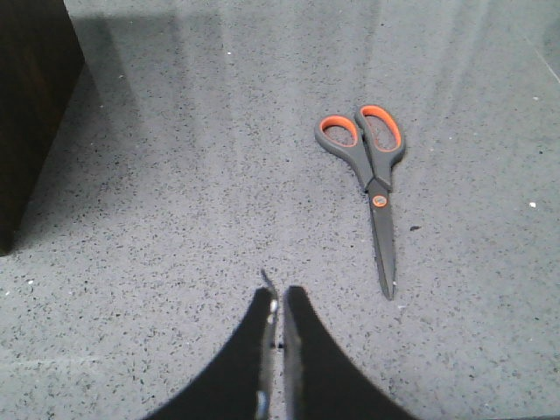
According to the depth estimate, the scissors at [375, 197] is 33.9 cm from the camera.
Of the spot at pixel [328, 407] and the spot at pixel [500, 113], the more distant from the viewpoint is the spot at pixel [500, 113].
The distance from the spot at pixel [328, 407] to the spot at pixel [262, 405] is 1.0 cm.
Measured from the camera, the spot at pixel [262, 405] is 6.7 cm away.
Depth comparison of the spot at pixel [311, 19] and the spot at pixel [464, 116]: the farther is the spot at pixel [311, 19].
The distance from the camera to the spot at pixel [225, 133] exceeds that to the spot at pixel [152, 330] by 12.3 cm.
